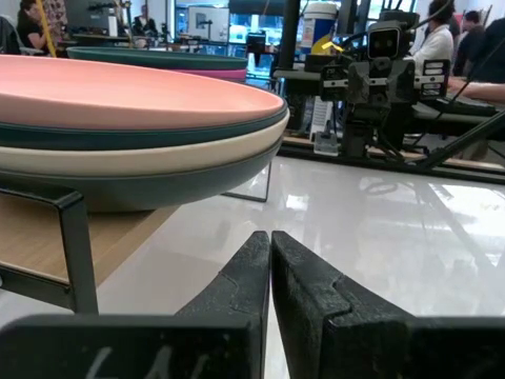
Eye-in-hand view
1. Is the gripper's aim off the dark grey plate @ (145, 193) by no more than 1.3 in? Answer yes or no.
no
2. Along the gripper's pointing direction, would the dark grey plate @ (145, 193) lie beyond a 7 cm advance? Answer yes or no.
no
